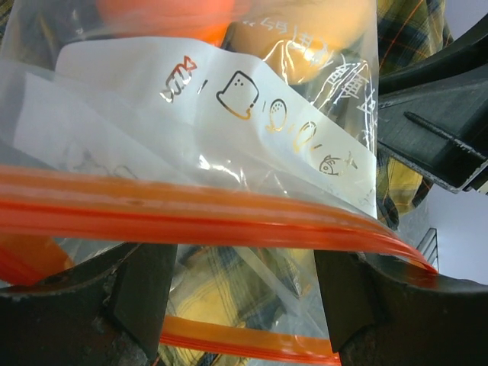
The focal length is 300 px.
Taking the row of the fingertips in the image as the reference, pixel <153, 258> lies below it.
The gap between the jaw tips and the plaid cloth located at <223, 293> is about 96 mm.
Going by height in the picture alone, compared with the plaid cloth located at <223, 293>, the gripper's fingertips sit higher.
